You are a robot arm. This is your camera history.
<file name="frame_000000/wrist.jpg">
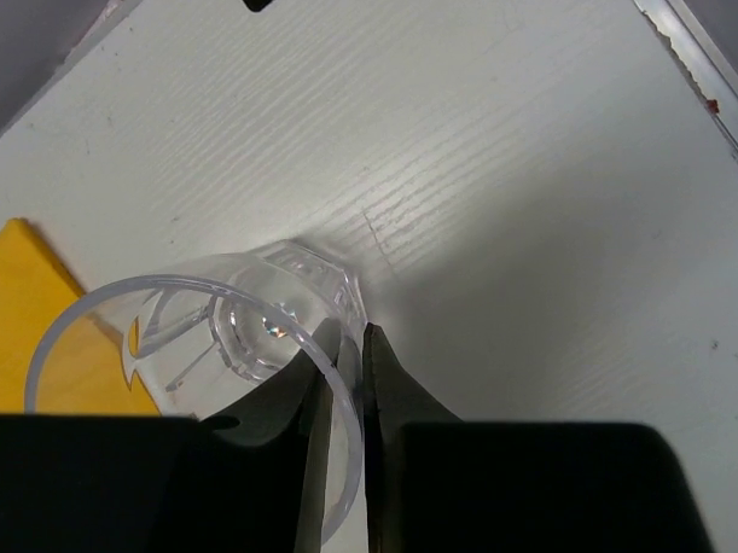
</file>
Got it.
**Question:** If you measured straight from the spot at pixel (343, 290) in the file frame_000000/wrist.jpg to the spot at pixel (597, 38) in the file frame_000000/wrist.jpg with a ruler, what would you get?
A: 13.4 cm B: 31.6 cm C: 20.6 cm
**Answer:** A: 13.4 cm

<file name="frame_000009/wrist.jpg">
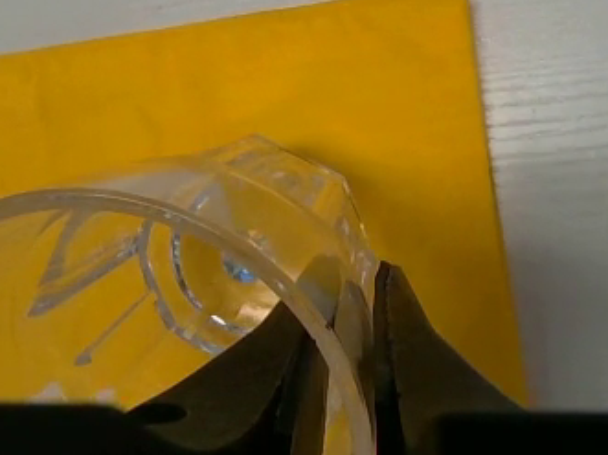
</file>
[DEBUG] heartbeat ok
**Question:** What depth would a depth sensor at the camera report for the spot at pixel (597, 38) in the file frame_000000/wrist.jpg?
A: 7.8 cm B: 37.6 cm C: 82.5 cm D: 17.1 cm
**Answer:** D: 17.1 cm

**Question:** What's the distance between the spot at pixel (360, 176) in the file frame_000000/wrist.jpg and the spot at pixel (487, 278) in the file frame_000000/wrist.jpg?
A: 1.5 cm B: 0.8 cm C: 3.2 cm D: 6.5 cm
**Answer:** D: 6.5 cm

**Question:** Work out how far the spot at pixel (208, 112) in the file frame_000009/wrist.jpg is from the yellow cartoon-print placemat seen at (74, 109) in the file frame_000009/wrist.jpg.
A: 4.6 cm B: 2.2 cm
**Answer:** A: 4.6 cm

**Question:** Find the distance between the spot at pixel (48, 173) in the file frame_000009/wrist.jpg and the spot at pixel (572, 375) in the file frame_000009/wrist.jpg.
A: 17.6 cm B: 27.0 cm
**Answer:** A: 17.6 cm

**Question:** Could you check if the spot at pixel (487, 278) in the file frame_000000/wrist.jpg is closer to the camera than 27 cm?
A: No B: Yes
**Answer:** B: Yes

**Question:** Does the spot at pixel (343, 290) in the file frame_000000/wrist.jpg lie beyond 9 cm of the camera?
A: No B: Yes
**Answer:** B: Yes

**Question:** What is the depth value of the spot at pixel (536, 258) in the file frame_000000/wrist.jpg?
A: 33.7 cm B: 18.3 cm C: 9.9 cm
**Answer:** B: 18.3 cm

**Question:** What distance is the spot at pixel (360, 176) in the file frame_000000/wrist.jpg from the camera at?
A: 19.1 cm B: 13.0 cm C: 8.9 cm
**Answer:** A: 19.1 cm

